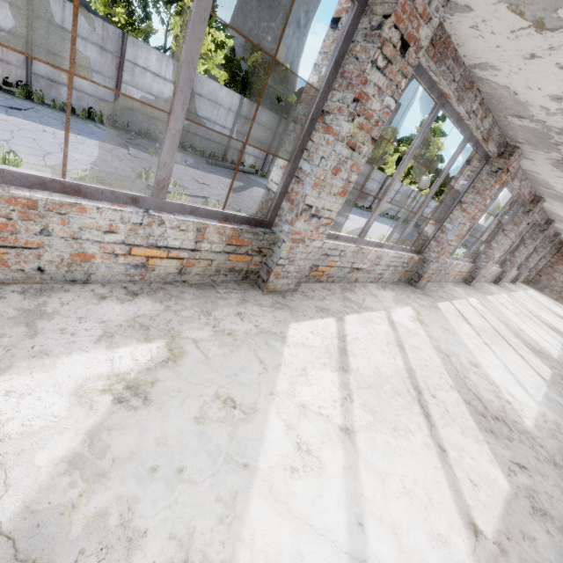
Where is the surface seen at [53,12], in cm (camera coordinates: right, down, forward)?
(-862, -1015, 1063)

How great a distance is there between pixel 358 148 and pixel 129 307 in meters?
2.65

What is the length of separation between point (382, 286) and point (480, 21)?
3.90 metres

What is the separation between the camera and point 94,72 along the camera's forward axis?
1220cm

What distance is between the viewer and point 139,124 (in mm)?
14180

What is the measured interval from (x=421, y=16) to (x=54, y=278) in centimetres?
372

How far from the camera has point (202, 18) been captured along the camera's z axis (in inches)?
73.1

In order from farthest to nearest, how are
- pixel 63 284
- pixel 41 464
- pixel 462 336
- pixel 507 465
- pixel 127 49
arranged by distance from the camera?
pixel 127 49
pixel 462 336
pixel 507 465
pixel 63 284
pixel 41 464

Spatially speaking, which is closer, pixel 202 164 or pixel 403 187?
pixel 202 164

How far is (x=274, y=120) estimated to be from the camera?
18047 millimetres

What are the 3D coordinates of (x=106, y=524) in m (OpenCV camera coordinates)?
(-0.75, 1.04, 1.21)

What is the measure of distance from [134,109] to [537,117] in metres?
15.8

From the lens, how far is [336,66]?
258 centimetres

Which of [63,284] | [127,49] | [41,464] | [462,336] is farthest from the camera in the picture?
[127,49]

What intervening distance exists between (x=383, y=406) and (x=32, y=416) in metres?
2.53

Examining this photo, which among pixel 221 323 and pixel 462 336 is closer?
pixel 221 323

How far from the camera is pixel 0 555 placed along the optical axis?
1.03 metres

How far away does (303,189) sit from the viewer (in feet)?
9.63

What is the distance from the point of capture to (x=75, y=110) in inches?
475

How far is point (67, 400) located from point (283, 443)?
1.30 meters

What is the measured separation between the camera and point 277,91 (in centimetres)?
1908

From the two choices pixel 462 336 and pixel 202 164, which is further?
pixel 202 164

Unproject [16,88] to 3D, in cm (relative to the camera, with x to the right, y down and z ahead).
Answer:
(-1050, -765, 1115)
